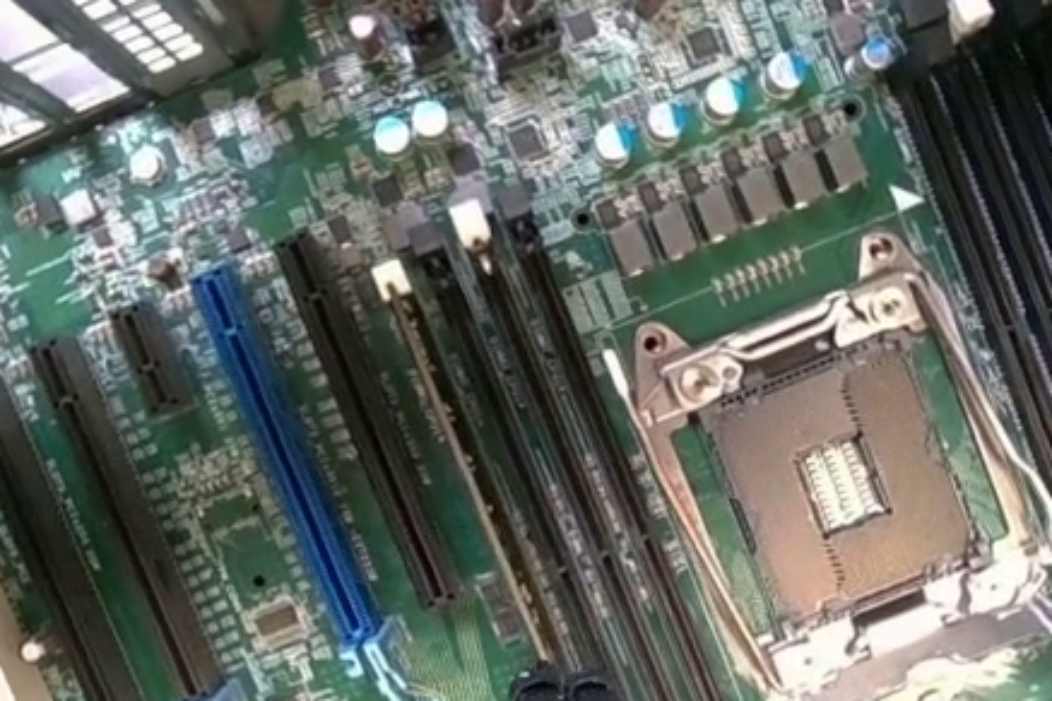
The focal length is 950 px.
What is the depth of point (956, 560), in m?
0.220
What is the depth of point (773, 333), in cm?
21.7
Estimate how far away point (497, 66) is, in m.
0.213
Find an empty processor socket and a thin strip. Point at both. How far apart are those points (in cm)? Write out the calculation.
Empty processor socket: pixel (843, 478), depth ≈ 22.0 cm
Thin strip: pixel (473, 454), depth ≈ 22.0 cm
Gap across the image ≈ 8.6 cm
Depth gap = 22.0 - 22.0 = 0.0 cm
Total distance = √(gap across the image² + depth gap²) = √(8.6² + 0.0²) = 8.6 cm
